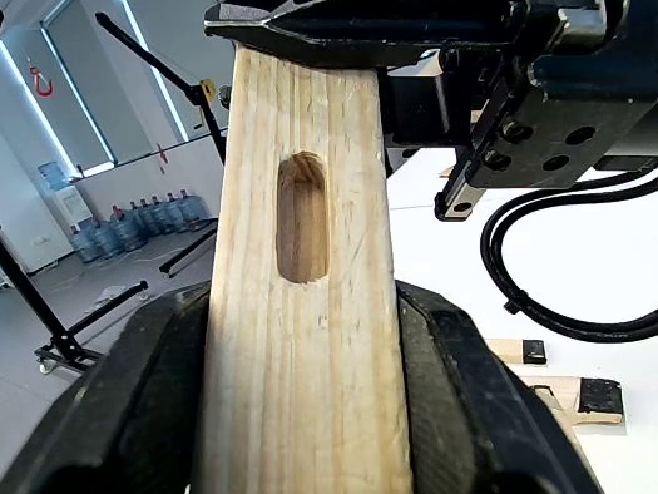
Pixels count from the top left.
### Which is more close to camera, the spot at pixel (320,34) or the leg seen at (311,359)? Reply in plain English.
The leg seen at (311,359) sits closer.

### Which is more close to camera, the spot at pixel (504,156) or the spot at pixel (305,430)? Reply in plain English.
The spot at pixel (305,430) sits closer.

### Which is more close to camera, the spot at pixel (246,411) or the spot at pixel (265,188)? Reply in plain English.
The spot at pixel (246,411) sits closer.

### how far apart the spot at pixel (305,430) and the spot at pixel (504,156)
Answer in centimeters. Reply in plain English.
I get 8 centimeters.

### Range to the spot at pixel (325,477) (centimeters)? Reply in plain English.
The spot at pixel (325,477) sits about 7 centimeters away.

